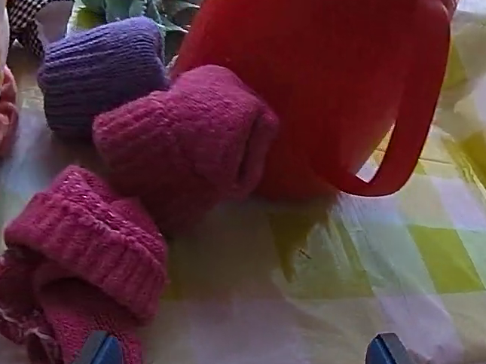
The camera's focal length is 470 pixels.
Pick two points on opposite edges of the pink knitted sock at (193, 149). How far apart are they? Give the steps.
Actual size: about 5.3 cm
Edges: (164, 91), (220, 201)
Size in pixels = sqrt((220 - 164)^2 + (201 - 91)^2) = 123 px
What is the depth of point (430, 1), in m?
0.18
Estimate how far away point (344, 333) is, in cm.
22.8
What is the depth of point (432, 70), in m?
0.18
